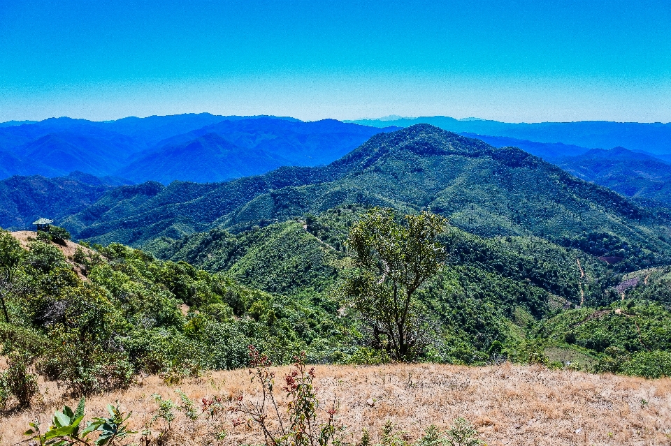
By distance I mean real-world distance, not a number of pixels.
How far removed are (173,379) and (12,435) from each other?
5.31 metres

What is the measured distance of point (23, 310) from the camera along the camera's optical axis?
2303cm

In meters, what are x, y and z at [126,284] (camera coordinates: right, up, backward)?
(-23.95, -7.04, -39.69)

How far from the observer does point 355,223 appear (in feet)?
71.9

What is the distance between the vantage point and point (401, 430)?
10.2m

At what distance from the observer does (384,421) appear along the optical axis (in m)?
10.8

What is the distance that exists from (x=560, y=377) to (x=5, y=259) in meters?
31.7

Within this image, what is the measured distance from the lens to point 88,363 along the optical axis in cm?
1265

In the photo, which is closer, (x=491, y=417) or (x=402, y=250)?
(x=491, y=417)

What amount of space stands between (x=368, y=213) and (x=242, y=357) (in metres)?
12.9

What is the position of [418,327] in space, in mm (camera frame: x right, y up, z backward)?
(5615, -7108, -23516)

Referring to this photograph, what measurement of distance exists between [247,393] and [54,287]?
20.3 metres

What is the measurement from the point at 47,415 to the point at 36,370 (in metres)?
3.94

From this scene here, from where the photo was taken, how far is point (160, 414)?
31.9ft

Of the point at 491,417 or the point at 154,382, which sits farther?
the point at 154,382

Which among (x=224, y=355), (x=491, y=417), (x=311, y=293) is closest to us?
(x=491, y=417)

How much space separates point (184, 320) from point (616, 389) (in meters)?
36.5

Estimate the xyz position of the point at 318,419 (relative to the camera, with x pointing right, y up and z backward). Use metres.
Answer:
(-0.55, -6.35, -11.22)

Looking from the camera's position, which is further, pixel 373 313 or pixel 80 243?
pixel 80 243

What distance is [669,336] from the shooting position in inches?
2749

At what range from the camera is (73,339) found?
45.9ft

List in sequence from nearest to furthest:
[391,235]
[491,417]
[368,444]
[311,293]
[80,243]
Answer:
[368,444], [491,417], [391,235], [80,243], [311,293]

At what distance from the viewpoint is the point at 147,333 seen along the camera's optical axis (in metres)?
23.6
